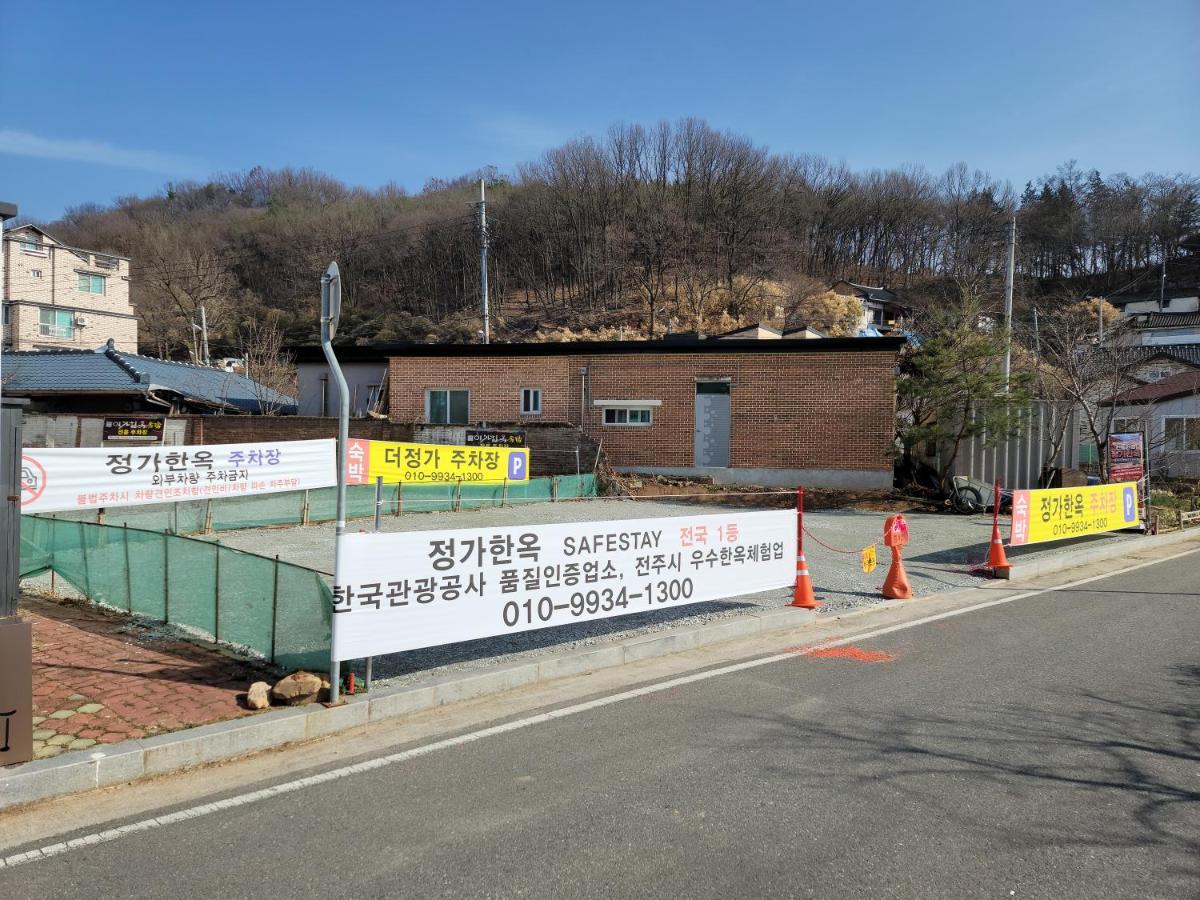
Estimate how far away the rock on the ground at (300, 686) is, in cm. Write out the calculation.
Opposite edges: (271, 688), (323, 686)
Real size ≈ 38.7 cm
Apparent size = √((323 - 271)² + (688 - 686)²) = 52 px
Focal length ≈ 820 px
Depth = focal length · real size / apparent size = 820 · 38.7 / 52 = 610.3 cm
